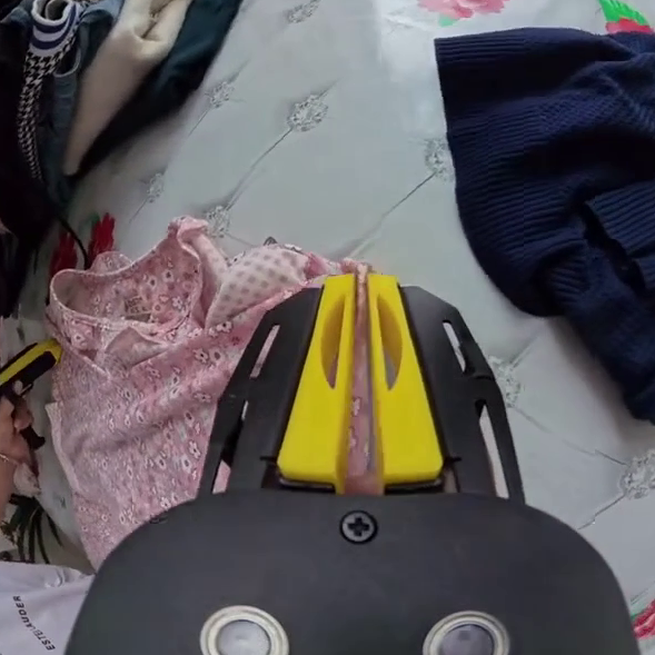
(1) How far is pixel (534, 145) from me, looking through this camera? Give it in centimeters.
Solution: 12.0 cm.
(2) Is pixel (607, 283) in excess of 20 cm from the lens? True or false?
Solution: False.
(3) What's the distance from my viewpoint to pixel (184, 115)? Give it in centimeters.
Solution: 26.4 cm.
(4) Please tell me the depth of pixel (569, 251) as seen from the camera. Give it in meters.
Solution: 0.120 m.
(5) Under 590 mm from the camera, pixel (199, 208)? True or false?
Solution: True.
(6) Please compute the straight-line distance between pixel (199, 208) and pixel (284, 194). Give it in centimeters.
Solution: 9.0 cm.
